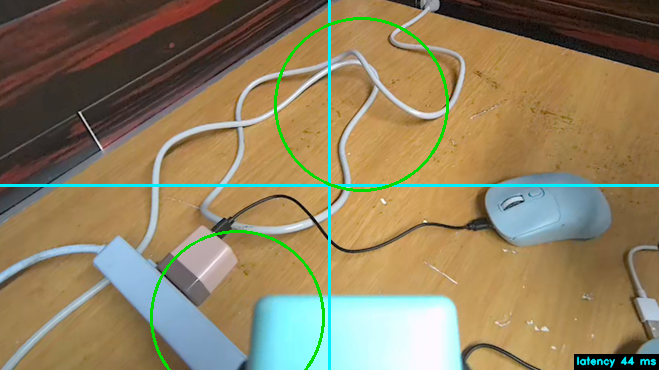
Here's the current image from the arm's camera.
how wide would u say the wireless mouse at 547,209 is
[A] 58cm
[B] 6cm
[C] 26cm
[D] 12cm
B
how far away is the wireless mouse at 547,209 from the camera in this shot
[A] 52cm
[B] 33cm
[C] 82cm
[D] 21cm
B
